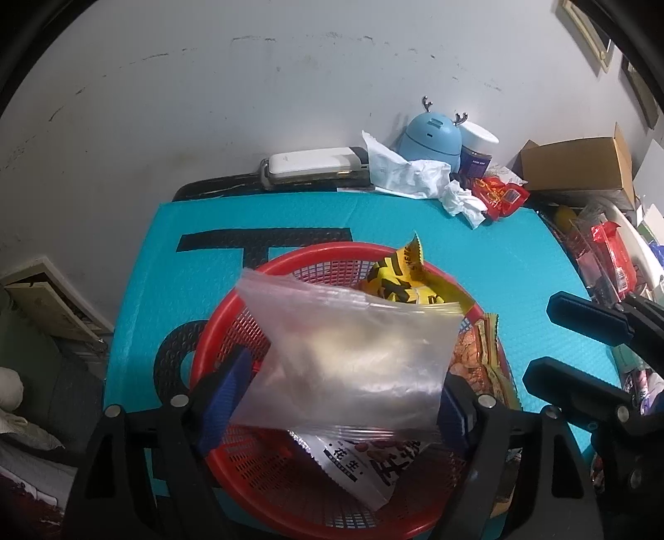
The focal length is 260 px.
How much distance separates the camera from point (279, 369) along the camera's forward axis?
9.0 centimetres

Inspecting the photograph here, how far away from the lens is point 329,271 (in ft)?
0.569

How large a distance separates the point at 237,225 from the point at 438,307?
0.213 m

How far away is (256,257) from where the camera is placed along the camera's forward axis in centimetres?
22.4

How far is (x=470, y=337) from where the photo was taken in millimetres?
119

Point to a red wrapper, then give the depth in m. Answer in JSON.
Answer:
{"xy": [502, 195], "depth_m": 0.303}

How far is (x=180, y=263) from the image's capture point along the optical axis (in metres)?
0.211

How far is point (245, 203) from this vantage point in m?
0.269

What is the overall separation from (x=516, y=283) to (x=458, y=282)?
9.0 centimetres

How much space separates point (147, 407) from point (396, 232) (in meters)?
0.282

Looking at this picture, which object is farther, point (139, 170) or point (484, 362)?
point (139, 170)

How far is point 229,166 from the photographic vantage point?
319 mm

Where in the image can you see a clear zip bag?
[345, 353]

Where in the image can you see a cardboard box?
(581, 166)

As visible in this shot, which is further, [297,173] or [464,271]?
[297,173]

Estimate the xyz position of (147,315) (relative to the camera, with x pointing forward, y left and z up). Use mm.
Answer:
(176, 157, -29)

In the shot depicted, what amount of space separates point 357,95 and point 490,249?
260mm

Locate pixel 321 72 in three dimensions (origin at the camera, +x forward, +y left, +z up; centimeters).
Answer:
(23.7, 1.1, 25.7)

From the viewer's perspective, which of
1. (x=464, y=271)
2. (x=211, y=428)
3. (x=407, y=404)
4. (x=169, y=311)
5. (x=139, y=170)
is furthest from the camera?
(x=139, y=170)

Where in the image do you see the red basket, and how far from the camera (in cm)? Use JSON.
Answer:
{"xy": [233, 332], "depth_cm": 13.7}

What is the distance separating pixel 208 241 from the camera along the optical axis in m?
0.229
